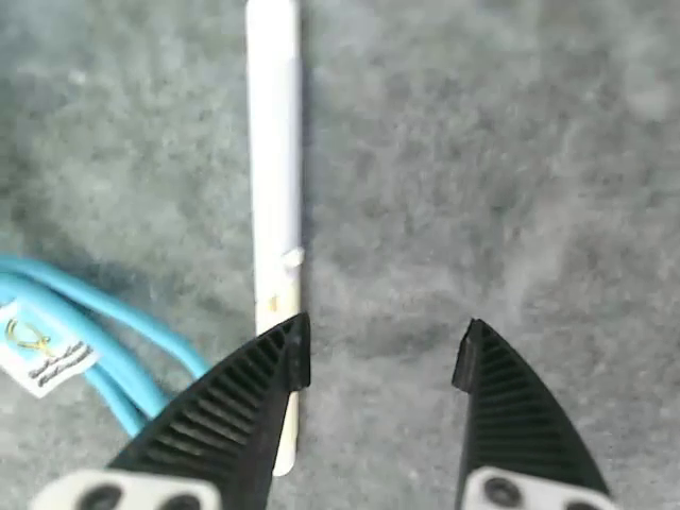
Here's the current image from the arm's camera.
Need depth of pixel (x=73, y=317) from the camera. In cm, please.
14.6cm

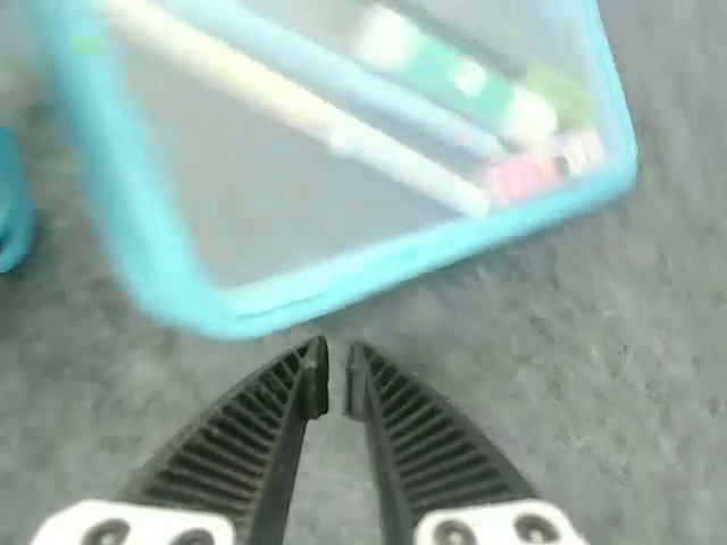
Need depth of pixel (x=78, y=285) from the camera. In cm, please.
18.0cm

